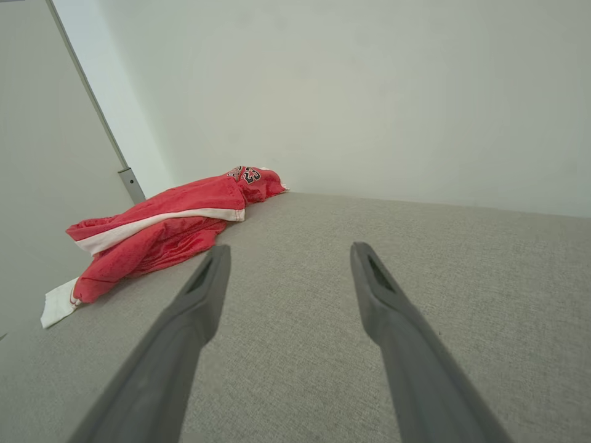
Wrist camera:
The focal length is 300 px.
How far is point (47,144) from me, looking through this camera (inches)? -> 33.0
At what distance from the camera does point (63,387) appear (inches)? -> 10.5
Which is nearer in depth, point (119,73) or point (277,245)? -> point (277,245)
camera to point (431,36) longer than camera to point (495,362)? -> yes
At what distance from the camera does point (586,341) appear (inches)? -> 7.0
Length of the straight line joining point (495,362) and point (63,387) (inches)? -> 13.7
